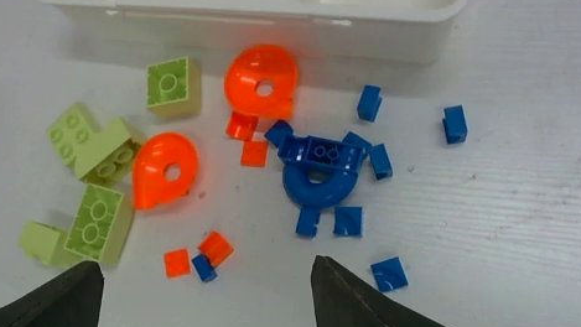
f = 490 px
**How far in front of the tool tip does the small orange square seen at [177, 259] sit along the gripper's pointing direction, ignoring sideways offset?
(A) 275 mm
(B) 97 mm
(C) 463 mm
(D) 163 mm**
(B) 97 mm

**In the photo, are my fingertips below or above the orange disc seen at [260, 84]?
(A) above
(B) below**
(B) below

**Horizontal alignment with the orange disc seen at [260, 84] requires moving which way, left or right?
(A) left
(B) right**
(B) right

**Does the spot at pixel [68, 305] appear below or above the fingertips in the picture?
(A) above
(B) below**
(B) below

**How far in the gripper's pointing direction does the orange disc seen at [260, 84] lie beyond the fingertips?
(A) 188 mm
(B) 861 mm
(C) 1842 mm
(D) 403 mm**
(A) 188 mm

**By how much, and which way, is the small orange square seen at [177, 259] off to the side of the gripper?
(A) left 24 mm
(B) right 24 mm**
(A) left 24 mm

